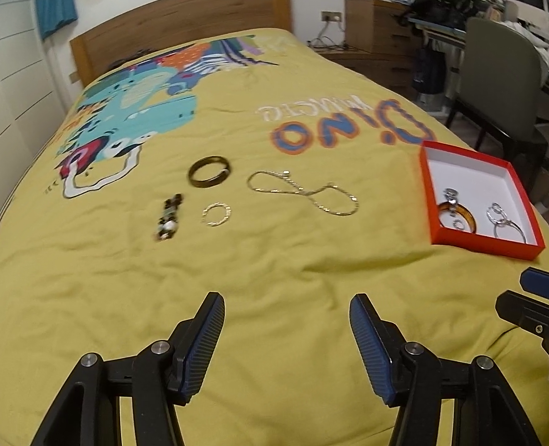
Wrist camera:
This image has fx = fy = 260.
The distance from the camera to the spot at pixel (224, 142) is 0.484m.
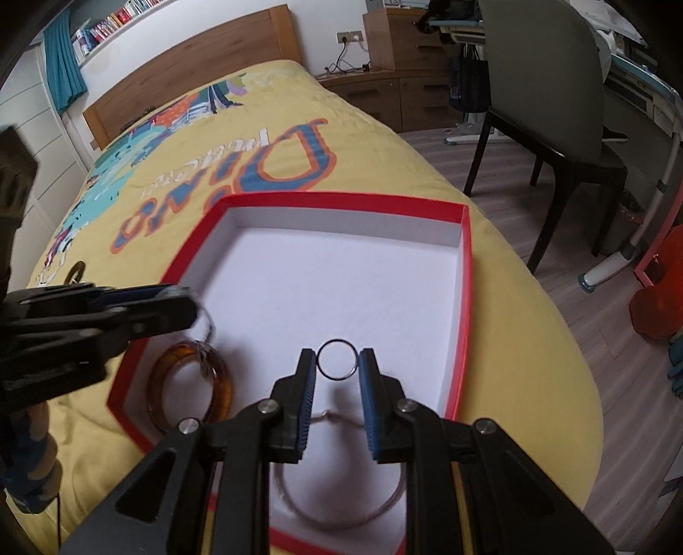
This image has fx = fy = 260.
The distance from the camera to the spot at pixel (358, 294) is 0.173m.
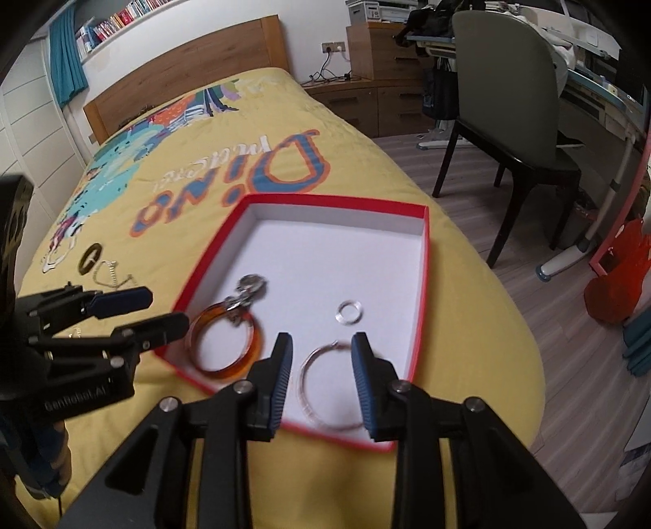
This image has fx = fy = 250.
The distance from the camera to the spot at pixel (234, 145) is 0.502m.
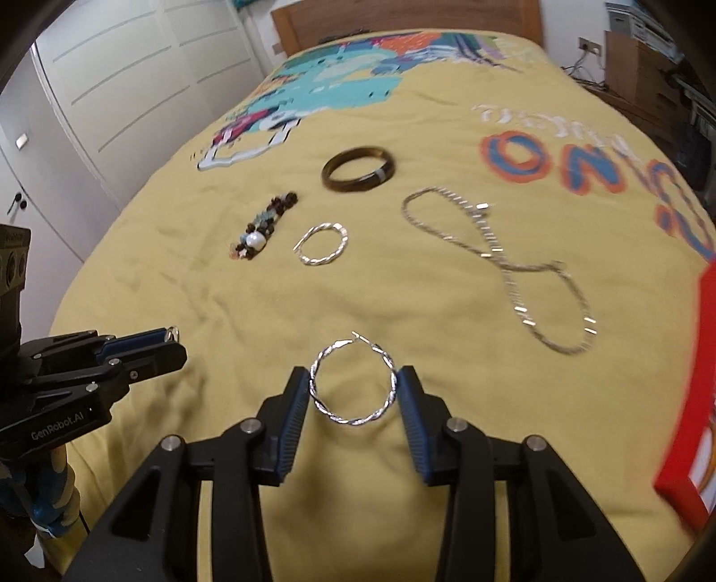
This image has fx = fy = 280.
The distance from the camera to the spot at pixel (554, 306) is 0.134m.
